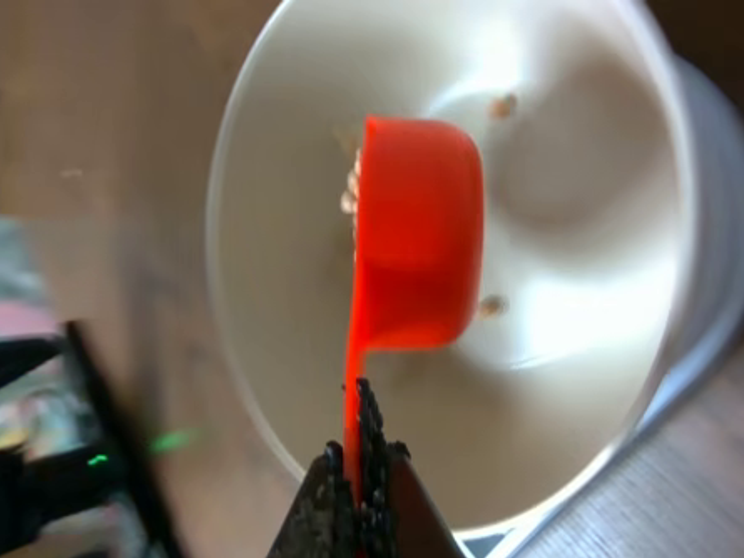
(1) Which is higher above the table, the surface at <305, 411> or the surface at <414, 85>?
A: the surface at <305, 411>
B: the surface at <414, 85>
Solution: A
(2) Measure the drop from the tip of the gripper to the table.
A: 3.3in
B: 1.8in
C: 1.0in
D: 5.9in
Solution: D
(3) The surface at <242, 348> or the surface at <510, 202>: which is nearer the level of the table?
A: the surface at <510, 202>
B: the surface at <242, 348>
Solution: A
